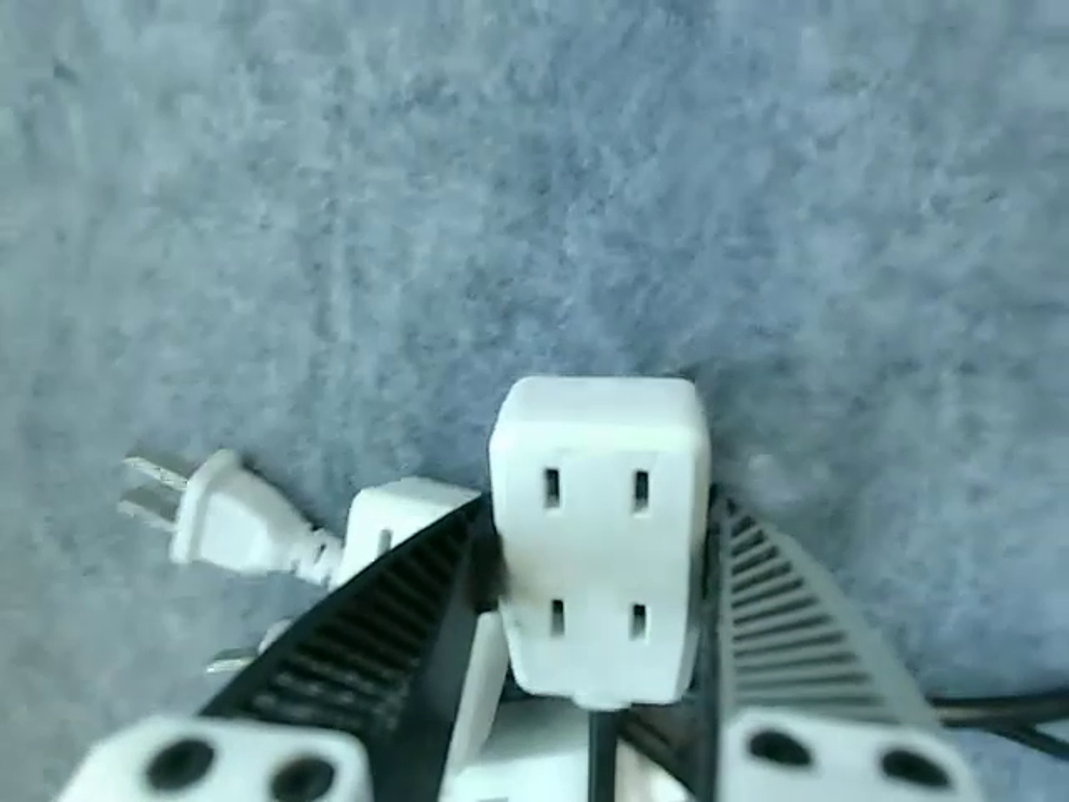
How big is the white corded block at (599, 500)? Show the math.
Actual size ≈ 5.5 cm
Endpoints: (599, 378), (599, 707)
Size in the image = 707 - 378 = 329 px
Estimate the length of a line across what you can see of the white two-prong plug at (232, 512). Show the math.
Actual size ≈ 2.2 cm
Endpoints: (224, 567), (240, 463)
Size in the image = √((240 - 224)² + (567 - 463)²) = 105 px
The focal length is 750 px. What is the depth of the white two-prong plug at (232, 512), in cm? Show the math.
Depth = focal length · actual size / size in the image = 750 · 2.2 / 105 = 15.7 cm
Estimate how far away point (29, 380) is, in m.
0.162
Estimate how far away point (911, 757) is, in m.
0.073
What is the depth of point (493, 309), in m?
0.135
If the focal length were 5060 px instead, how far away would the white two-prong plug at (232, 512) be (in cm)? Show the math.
Depth = focal length · actual size / size in the image = 5060 · 2.2 / 105 = 106.0 cm
